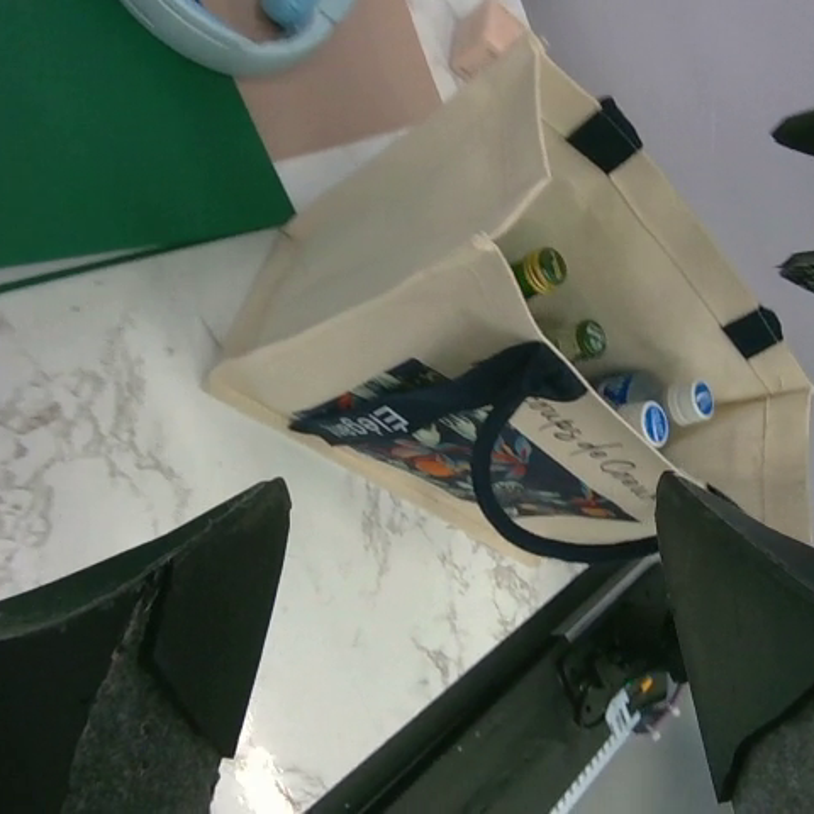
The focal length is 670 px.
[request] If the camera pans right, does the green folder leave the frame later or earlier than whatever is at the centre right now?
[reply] Earlier.
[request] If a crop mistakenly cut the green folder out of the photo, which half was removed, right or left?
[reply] Left.
